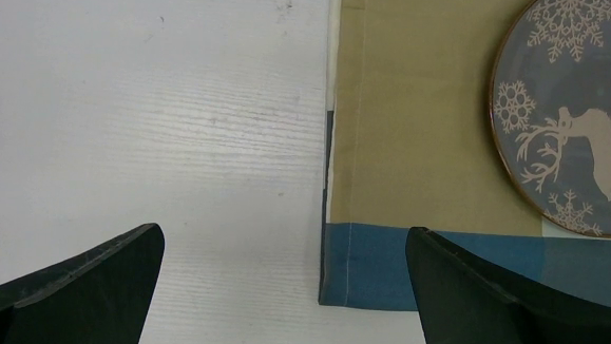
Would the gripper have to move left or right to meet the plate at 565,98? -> Right
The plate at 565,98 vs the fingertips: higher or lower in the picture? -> Higher
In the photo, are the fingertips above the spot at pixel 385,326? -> Yes
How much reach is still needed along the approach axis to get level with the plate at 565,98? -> Around 0.185 m
